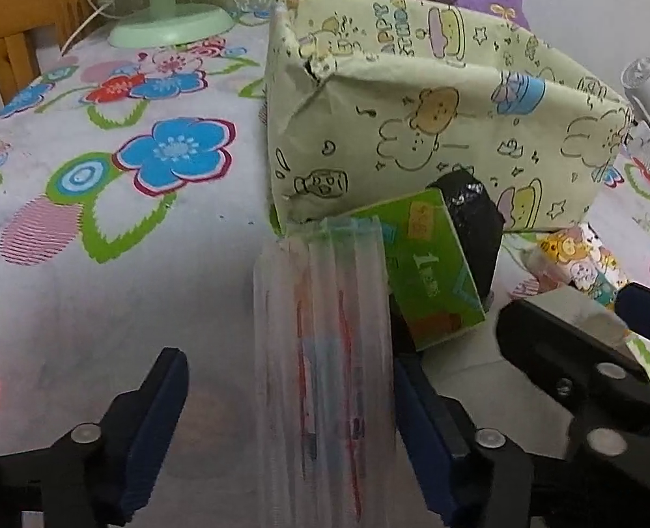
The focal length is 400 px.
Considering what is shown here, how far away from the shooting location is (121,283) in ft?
0.574

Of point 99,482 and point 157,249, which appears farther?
point 157,249

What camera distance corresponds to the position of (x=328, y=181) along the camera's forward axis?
0.174m

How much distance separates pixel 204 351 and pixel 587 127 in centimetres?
21.7

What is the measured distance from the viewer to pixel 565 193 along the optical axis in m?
0.205

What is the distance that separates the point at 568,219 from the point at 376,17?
19.4 centimetres

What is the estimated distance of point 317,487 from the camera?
10.0 centimetres

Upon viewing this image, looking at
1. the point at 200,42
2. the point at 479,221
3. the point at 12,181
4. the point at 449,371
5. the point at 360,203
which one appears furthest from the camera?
the point at 200,42

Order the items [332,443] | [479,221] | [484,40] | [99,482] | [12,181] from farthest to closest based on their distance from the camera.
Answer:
[484,40], [12,181], [479,221], [332,443], [99,482]

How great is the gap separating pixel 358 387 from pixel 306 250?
0.043m

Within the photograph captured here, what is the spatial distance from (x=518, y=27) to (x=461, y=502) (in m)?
0.326

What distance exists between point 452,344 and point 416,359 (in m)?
0.042

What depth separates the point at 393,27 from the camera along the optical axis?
0.260 meters

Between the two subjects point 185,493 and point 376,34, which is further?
point 376,34

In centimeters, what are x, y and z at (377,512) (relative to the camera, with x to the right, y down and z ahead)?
(1.6, 6.9, 9.6)

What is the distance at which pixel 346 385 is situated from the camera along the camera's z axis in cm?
10.6

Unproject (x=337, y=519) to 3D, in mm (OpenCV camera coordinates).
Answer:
(5, 72, 96)

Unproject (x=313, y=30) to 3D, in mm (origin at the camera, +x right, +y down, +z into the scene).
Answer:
(-5, -168, 255)

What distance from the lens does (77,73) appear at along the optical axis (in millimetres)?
346

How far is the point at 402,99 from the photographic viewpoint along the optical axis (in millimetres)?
148

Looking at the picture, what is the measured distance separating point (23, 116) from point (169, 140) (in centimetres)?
18.0

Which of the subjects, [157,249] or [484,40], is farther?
[484,40]

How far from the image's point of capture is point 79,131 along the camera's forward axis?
263 mm
